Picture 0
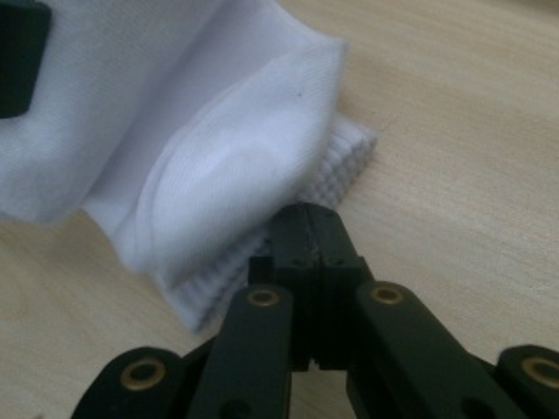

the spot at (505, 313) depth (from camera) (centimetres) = 10.7
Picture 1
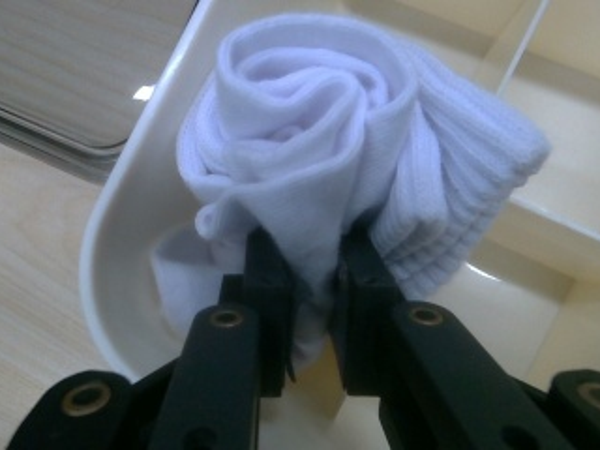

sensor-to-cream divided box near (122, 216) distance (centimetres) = 8.3
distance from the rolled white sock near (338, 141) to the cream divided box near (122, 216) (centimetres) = 4.7
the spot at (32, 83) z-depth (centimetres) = 15.9
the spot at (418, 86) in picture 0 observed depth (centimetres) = 12.1
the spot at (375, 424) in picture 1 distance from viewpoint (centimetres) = 14.6
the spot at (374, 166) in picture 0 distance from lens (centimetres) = 11.9
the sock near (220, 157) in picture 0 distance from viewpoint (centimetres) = 8.4
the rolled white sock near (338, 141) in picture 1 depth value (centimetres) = 7.6
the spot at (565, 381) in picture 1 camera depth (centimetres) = 5.9
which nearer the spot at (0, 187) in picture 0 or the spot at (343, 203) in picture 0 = spot at (0, 187) in picture 0
